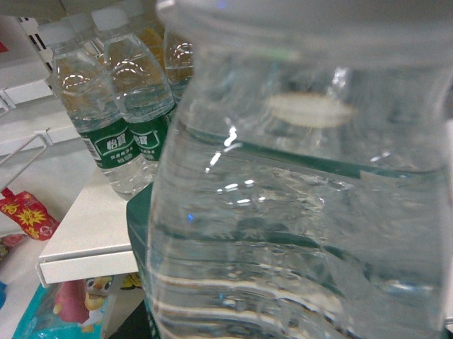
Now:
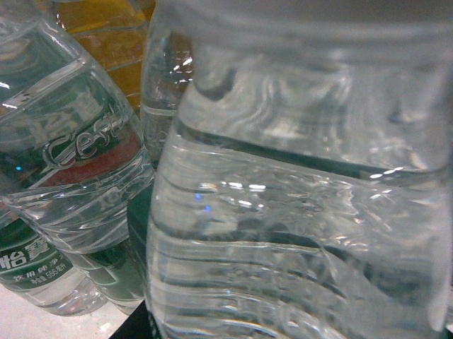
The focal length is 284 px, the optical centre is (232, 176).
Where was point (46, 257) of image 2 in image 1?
[124, 146]
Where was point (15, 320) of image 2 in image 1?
[102, 209]
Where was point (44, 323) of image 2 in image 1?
[118, 207]
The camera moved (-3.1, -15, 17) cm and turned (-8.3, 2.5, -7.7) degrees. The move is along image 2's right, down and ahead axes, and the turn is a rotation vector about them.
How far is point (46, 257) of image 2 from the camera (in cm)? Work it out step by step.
Match in image 1: (124, 146)
Lens distortion: small
Without the rotation = (124, 146) rotated by (8.3, -2.5, 7.7) degrees = (114, 87)
Disparity in y = 87 - 257 = -170 px
Pixels from centre = 87 - 176 = -89 px
Depth = (focal length · move down - pixels from centre · move ahead) / disparity = (284 · (-15) - (-89) · 17) / (-170) = (-4260 - (-1513)) / (-170) = -2747 / (-170) = 16.2 cm
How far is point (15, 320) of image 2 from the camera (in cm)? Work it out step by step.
Match in image 1: (102, 209)
Lens distortion: small
Without the rotation = (102, 209) rotated by (8.3, -2.5, 7.7) degrees = (86, 149)
Disparity in y = 149 - 320 = -171 px
Pixels from centre = 149 - 176 = -27 px
Depth = (focal length · move down - pixels from centre · move ahead) / disparity = (284 · (-15) - (-27) · 17) / (-171) = (-4260 - (-459)) / (-171) = -3801 / (-171) = 22.2 cm
